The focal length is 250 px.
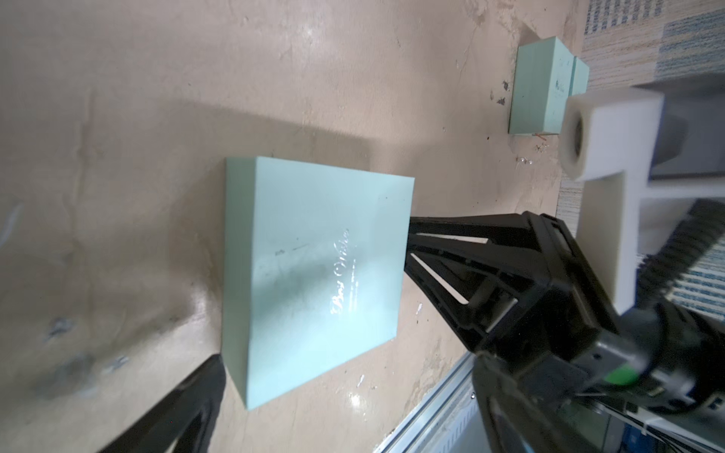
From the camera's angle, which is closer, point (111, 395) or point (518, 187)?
point (111, 395)

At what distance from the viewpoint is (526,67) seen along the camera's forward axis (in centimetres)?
27.7

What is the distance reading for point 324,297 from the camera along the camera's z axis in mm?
111

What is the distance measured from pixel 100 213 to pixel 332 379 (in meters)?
0.15

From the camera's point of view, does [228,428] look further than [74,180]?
Yes

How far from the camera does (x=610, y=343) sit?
0.10 metres

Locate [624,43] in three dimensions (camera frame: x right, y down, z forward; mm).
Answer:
(491, -294, 453)

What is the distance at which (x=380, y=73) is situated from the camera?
15.6 cm

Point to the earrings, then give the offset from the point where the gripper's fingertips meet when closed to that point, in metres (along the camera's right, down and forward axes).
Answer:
(526, 159), offset (0.247, -0.129, 0.260)

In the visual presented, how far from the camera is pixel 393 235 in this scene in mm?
134

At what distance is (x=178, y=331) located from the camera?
107 millimetres

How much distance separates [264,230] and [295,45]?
0.282 feet

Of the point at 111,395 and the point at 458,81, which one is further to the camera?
the point at 458,81

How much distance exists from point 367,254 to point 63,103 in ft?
0.39

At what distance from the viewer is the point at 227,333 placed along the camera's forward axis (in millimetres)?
113

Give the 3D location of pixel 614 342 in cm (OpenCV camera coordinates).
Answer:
(11.0, 4.8, 10.5)

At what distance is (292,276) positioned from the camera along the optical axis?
0.10 m

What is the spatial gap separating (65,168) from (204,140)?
4.1 cm
